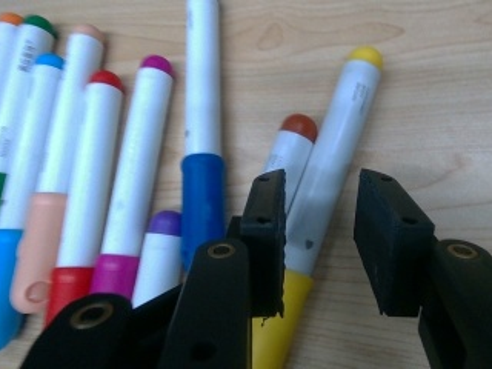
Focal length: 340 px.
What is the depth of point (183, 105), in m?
0.15
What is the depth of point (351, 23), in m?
0.15
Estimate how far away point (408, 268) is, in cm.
7.2
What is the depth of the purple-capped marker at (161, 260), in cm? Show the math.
Physical span ~ 1.4 cm
Opposite edges: (142, 256), (180, 264)
Span in pixels = sqrt((180 - 142)**2 + (264 - 256)**2) = 39 px
Distance from the camera = focal length * physical span / span in pixels = 340 * 1.4 / 39 = 12.2 cm
